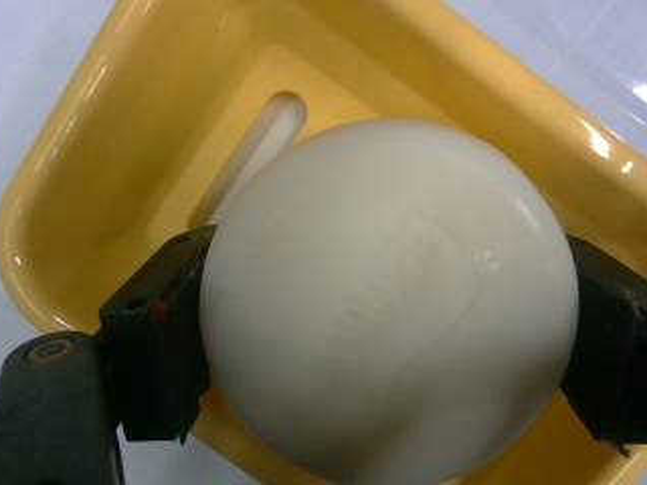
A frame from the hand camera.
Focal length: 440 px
The camera's distance to the white soap seen at (391, 304) comes out to 7 centimetres.
The direct distance between the white soap seen at (391, 304) and the yellow dish seen at (110, 170) works out to 7 centimetres.
Checking point (581, 271) against point (160, 223), the farther from the camera turns out to be point (160, 223).
The yellow dish seen at (110, 170) is at a depth of 10 centimetres.
From where the picture was taken, point (401, 61) is about 9 centimetres away.
From the lens, point (567, 172) is about 8 centimetres away.
